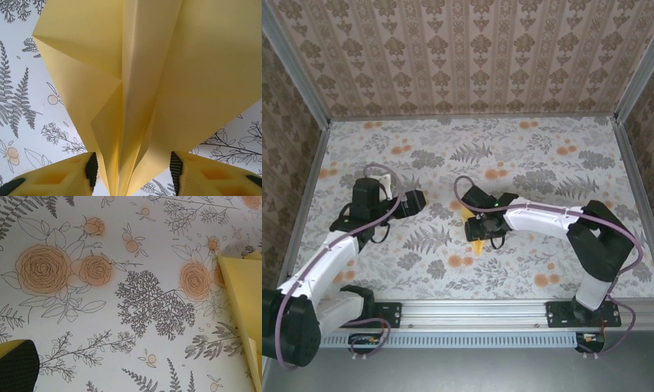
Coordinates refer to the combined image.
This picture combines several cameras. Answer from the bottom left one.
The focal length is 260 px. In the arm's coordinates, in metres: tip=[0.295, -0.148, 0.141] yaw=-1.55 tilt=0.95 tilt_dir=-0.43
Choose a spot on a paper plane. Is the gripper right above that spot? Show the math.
Paper plane: at (261, 295)
Where the gripper would land: (75, 354)
Offset right in the image ≈ 0.175 m
Offset up in the image ≈ 0.055 m
Image right, in the arm's axes = (cos(yaw), sin(yaw)) = (cos(-1.55), sin(-1.55)) = (0.021, -1.000)
Image up, in the arm's axes = (-sin(yaw), cos(yaw)) = (1.000, 0.021)
Move = offset right × image right + offset up × image up = 0.175 × (0.021, -1.000) + 0.055 × (1.000, 0.021) = (0.059, -0.174) m
Goal = tip + move = (0.295, -0.148) + (0.059, -0.174) = (0.354, -0.322) m
Length of the move = √(0.059² + (-0.174)²) = 0.184 m
Lined up (within 0.02 m)? 0.184 ≥ 0.02, so no
